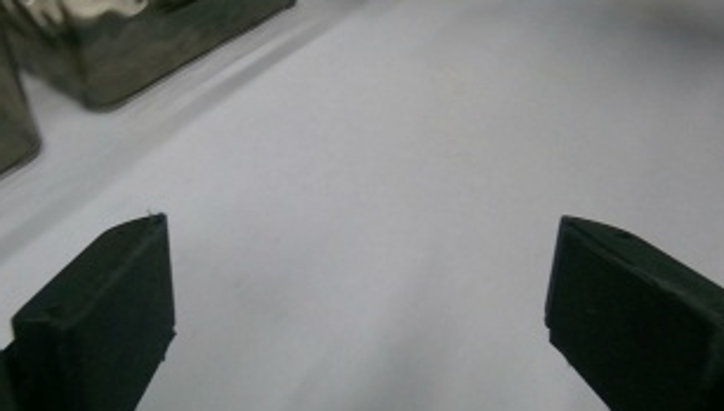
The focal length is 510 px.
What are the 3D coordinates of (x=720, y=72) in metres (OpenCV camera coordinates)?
(0.215, -0.080, 0.329)

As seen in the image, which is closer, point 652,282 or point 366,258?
point 652,282

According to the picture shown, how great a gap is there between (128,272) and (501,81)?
246 millimetres

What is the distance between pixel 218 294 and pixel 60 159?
88mm

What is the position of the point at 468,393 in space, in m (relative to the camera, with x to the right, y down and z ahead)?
(0.031, 0.056, 0.155)

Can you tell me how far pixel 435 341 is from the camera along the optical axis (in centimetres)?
16.5

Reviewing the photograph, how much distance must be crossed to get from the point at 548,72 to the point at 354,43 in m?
0.109

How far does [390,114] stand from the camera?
24.3 cm

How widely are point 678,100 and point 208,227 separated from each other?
26.6 centimetres

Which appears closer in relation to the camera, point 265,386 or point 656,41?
point 265,386

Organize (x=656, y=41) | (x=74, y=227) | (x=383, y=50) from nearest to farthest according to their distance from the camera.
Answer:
(x=74, y=227) → (x=383, y=50) → (x=656, y=41)

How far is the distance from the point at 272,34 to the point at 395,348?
18.8 cm

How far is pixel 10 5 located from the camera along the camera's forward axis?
0.189m

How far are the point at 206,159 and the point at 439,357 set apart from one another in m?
0.116

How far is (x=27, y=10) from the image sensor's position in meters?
0.186

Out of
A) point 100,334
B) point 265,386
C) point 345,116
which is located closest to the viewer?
point 100,334

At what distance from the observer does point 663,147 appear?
0.263 m

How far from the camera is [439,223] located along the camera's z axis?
0.660ft

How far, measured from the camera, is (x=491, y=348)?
168 millimetres

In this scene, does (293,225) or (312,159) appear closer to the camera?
(293,225)

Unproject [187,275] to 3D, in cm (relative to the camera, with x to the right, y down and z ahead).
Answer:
(-5.8, 2.3, 16.4)

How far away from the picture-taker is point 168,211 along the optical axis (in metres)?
0.180

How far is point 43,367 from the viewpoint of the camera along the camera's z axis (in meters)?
0.060
